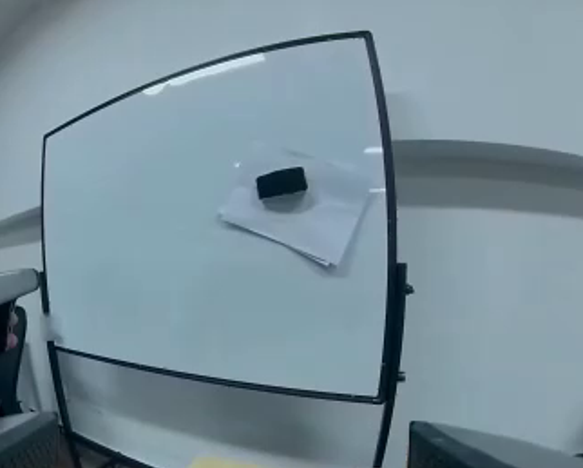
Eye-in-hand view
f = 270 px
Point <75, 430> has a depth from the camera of 1.077 m.
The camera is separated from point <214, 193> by 0.690 m.
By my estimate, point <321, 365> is 0.606 m from the camera.
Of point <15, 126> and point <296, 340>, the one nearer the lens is point <296, 340>.
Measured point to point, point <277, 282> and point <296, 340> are 0.146 m apart.
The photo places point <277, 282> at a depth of 0.642 m.
